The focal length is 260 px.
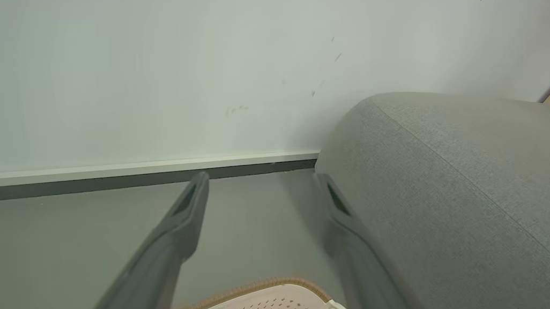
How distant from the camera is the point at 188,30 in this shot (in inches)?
16.31

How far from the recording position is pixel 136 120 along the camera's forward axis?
18.86 inches

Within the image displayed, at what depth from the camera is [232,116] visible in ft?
1.858

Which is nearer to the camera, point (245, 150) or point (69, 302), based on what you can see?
point (69, 302)

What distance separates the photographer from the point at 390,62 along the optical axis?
2.167ft

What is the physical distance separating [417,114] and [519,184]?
6.82 inches

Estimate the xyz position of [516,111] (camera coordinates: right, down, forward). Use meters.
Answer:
(0.525, -0.095, 0.580)

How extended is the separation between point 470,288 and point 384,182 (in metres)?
0.182

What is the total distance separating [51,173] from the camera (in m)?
0.464

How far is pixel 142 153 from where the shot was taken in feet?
1.746

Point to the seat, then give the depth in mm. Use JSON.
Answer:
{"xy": [476, 193], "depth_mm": 365}

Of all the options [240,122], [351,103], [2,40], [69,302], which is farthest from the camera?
[351,103]

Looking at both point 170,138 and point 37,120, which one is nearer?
point 37,120

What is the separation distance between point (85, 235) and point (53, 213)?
0.085 meters

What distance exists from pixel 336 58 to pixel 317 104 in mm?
119

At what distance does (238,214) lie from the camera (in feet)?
1.957

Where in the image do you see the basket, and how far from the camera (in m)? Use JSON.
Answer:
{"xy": [257, 305], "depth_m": 0.378}

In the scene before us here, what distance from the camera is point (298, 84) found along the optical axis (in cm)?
58.5

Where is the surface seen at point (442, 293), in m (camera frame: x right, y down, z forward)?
(0.239, 0.199, 0.380)
